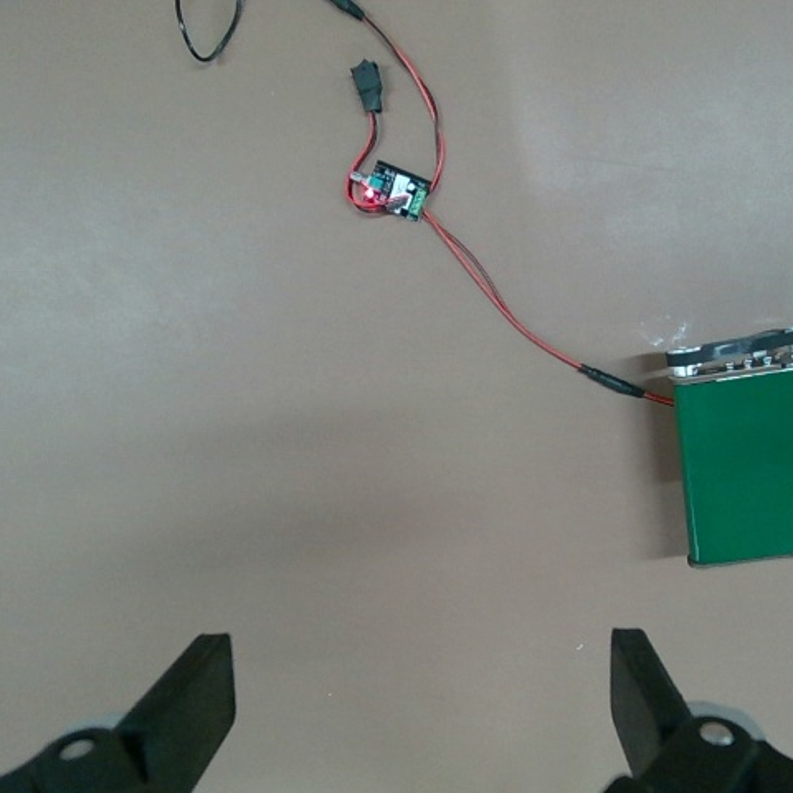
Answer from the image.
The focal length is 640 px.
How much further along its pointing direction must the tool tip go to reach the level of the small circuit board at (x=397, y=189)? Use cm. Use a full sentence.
The along-axis distance from the fingertips to the small circuit board at (x=397, y=189) works out to 38.5 cm.
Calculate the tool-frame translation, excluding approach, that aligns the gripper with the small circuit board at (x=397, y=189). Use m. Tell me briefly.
It's 0.047 m left and 0.207 m up.
